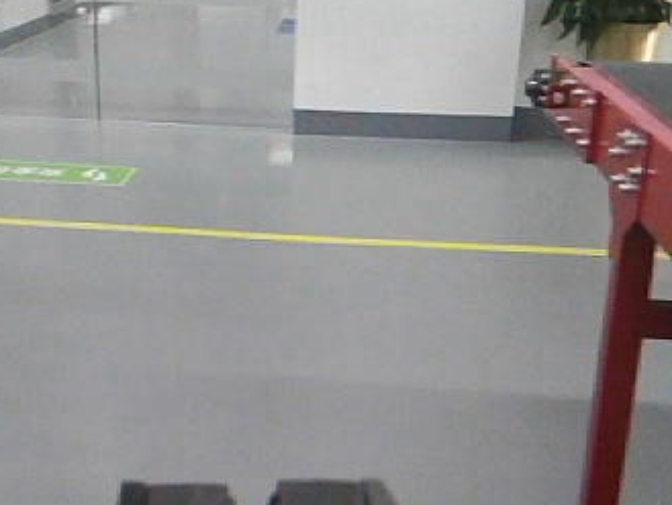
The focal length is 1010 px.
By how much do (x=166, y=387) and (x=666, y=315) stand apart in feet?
3.889

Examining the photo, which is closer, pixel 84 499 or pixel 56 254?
pixel 84 499

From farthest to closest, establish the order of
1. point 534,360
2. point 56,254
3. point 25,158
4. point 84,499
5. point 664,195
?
1. point 25,158
2. point 56,254
3. point 534,360
4. point 84,499
5. point 664,195

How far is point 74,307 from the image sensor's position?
2482mm

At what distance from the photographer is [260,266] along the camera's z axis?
281.2 cm

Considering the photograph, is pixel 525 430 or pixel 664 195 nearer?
pixel 664 195

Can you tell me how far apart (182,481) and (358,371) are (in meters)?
0.545

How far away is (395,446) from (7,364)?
2.853 ft

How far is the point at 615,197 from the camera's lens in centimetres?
113.6

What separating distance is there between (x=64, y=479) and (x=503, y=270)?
1.519m

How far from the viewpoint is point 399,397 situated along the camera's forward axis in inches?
83.25

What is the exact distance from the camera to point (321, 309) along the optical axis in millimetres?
2546

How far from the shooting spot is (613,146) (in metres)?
1.105

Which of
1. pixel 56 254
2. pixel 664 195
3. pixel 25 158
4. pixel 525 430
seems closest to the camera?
pixel 664 195

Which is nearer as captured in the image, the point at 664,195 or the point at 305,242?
the point at 664,195

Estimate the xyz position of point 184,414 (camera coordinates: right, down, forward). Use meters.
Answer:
(-0.302, 0.323, 1.992)

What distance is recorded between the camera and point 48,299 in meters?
2.517

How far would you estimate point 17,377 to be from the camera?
210.5 cm

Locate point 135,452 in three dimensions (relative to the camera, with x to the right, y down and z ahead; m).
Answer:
(-0.370, 0.371, 1.838)

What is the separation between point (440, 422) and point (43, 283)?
1.175m

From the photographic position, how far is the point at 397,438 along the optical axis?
1.949 meters

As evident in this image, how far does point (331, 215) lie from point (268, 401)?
1331mm

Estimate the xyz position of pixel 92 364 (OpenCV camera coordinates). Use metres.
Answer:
(-0.533, 0.247, 2.178)
